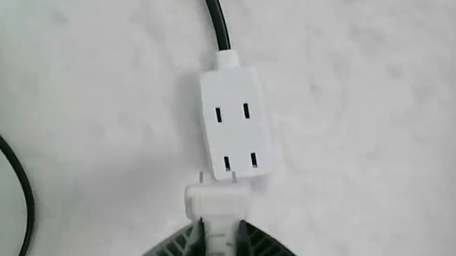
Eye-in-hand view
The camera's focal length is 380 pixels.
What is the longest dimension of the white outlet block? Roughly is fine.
Around 6 centimetres
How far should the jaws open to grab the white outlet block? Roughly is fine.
Around 3 centimetres
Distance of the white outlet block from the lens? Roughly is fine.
Around 17 centimetres
